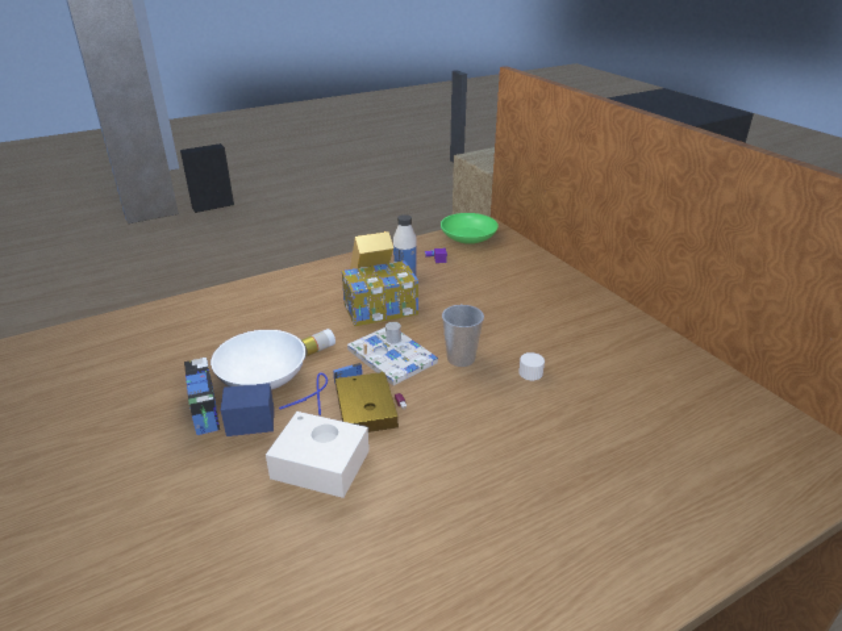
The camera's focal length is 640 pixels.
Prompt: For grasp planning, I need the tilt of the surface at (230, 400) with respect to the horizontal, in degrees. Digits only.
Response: 0

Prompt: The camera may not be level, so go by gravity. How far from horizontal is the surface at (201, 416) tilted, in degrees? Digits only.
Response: 90

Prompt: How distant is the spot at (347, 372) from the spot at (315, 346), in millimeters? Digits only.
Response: 103

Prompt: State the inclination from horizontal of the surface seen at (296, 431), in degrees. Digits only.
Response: 0

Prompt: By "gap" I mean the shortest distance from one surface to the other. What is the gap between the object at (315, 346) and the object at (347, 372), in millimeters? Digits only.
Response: 89

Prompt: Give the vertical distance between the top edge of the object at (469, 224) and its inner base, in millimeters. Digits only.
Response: 29

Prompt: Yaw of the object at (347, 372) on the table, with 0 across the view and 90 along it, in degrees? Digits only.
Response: 27

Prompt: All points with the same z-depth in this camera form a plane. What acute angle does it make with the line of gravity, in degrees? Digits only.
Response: 33

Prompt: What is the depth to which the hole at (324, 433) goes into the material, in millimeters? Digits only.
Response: 18

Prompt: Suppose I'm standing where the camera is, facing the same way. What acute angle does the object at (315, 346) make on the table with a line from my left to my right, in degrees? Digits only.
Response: 39

